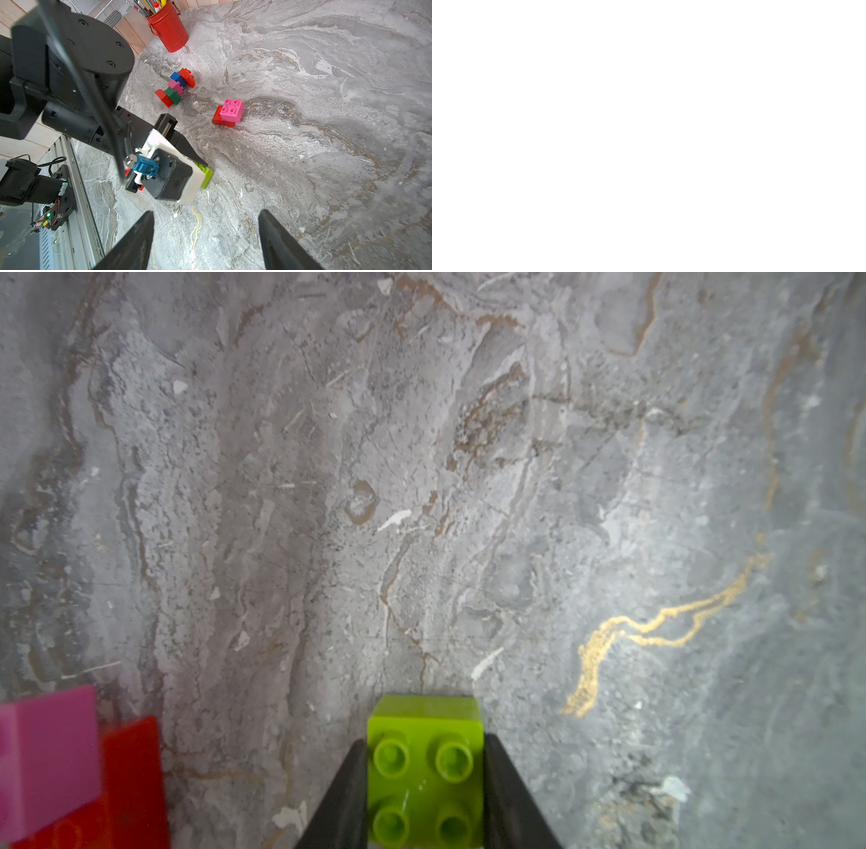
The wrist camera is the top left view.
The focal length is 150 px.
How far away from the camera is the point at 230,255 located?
0.660ft

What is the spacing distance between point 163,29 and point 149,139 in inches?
17.98

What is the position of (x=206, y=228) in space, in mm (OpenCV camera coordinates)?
(-1, 134, 229)

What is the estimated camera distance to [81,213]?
0.358 m

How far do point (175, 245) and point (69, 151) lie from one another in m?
0.530

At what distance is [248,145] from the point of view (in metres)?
0.260

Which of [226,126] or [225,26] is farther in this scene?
[225,26]

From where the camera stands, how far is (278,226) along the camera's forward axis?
76 mm

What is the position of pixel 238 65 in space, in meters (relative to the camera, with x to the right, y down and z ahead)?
(0.074, -0.154, 0.365)

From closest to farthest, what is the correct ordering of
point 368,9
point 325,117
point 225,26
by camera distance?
point 325,117 → point 368,9 → point 225,26

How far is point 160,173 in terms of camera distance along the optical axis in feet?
0.400

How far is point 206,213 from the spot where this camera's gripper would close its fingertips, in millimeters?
159

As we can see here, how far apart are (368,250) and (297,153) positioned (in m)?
0.113

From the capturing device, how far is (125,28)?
2.072 ft

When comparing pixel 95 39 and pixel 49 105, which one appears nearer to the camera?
pixel 95 39

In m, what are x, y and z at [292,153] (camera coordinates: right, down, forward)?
(0.127, 0.029, 0.224)

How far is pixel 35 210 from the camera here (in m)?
0.437

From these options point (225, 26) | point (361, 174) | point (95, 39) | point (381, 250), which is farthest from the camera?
point (225, 26)

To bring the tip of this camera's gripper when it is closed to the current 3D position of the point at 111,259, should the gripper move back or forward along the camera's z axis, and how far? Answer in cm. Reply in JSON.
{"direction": "back", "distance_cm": 3.4}

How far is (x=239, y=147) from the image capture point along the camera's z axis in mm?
265

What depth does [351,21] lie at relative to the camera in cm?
28.2

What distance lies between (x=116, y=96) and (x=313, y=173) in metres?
0.252

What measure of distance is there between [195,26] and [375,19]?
0.488 meters

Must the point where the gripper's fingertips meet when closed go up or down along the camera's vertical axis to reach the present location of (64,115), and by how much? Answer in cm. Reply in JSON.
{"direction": "up", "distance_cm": 6.9}

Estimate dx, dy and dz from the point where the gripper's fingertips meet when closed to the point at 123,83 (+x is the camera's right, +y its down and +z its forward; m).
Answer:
(-0.077, -0.093, 0.041)

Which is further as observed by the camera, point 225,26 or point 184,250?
point 225,26

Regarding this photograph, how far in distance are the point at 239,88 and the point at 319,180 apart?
0.697 ft
